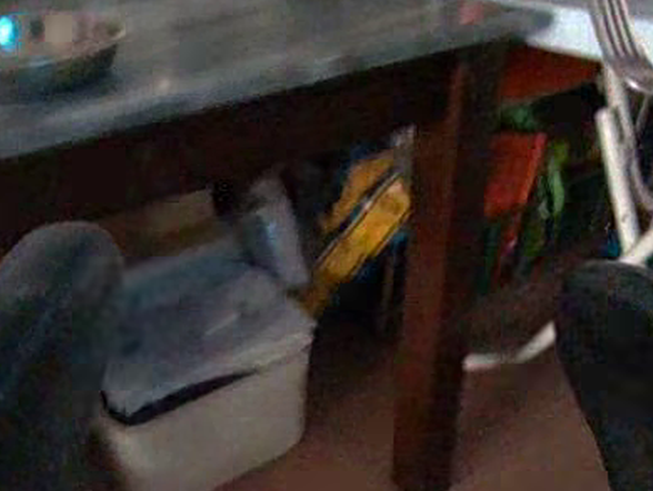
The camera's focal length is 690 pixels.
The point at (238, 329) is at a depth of 101.3 cm.
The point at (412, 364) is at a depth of 93.4 cm.
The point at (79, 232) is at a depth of 9.3 cm.
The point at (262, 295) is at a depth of 108.6 cm.
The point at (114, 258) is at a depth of 9.8 cm.
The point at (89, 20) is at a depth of 56.4 cm.
